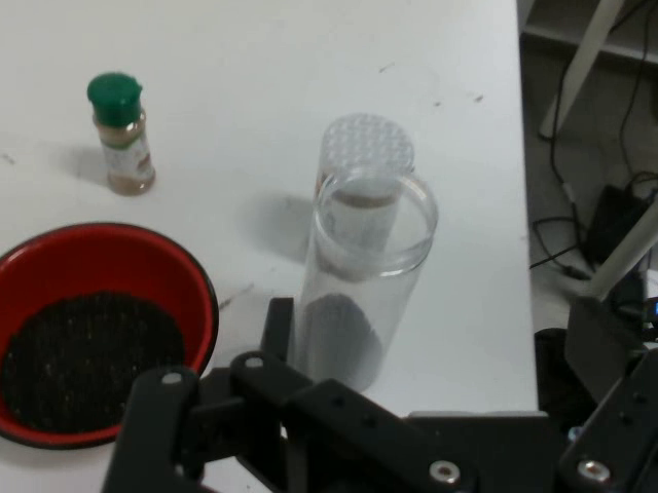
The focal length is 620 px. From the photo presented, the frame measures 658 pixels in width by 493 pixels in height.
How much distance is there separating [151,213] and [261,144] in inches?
4.83

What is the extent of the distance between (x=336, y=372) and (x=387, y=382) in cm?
6.1

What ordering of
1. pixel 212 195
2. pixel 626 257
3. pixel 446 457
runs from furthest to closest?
pixel 626 257, pixel 212 195, pixel 446 457

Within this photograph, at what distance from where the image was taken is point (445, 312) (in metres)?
0.49

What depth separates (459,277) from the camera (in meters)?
0.51

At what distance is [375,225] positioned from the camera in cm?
32.6

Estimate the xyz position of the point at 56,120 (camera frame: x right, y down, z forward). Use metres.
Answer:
(-0.245, -0.112, 0.560)

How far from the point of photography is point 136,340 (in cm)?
41.5

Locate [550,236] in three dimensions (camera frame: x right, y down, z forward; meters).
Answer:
(0.448, -0.018, 1.269)

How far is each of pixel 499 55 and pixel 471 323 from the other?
35.2 centimetres

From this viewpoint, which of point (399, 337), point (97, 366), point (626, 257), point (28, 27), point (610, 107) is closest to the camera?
point (97, 366)

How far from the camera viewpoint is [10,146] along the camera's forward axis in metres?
0.54

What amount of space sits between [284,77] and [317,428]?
559mm

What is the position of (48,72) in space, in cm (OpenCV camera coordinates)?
(-26.7, -16.5, 59.6)

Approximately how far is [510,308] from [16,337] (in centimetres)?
35.8

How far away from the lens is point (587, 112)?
149.9cm

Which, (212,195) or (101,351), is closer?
(101,351)

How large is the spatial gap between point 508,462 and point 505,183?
1.639ft

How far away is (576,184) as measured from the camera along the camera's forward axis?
1358mm

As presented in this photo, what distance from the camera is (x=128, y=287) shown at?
17.70 inches

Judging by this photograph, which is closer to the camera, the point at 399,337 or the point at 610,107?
the point at 399,337

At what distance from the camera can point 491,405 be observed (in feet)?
1.46

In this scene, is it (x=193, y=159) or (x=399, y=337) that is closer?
(x=399, y=337)
